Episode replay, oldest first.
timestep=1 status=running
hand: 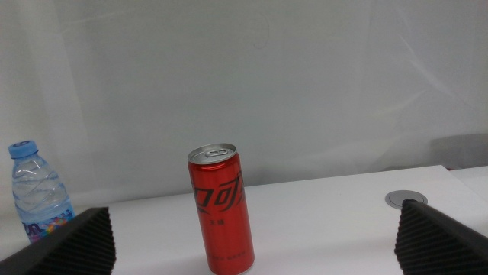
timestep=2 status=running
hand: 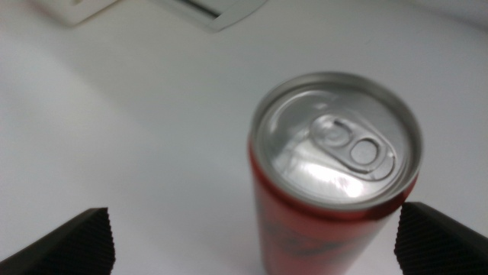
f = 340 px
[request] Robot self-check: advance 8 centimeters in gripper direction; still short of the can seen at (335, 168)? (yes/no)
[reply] no
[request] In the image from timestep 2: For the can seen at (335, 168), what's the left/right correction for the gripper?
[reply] 3.4 centimeters to the right
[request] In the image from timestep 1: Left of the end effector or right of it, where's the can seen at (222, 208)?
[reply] left
